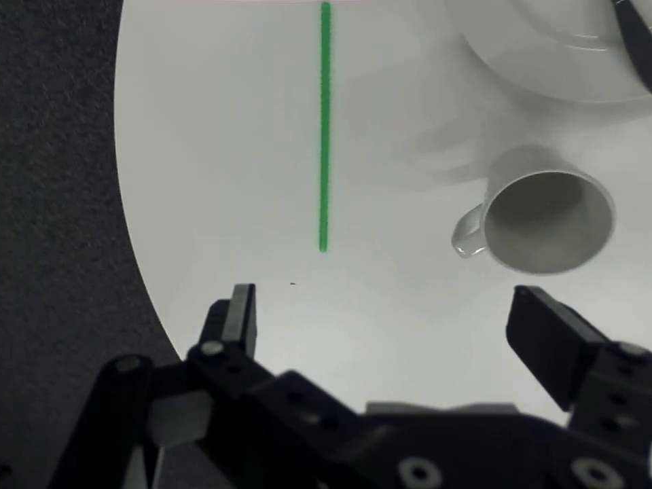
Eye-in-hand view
How far does pixel (370, 56) sit from pixel (636, 420)?
A: 56 centimeters
B: 39 centimeters
B: 39 centimeters
How far does pixel (34, 462) sit from pixel (389, 75)?
A: 460 centimeters
B: 298 centimeters
C: 710 centimeters
D: 1095 centimeters
B: 298 centimeters
How far does pixel (206, 225) sit from pixel (13, 155)?
A: 75 centimeters
B: 132 centimeters
B: 132 centimeters
